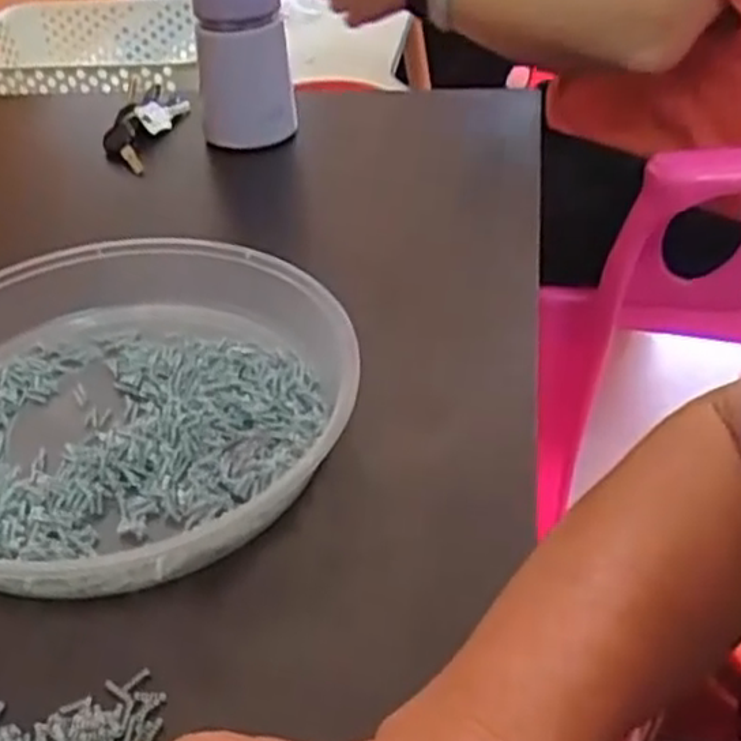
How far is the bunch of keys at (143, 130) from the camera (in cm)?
73.2
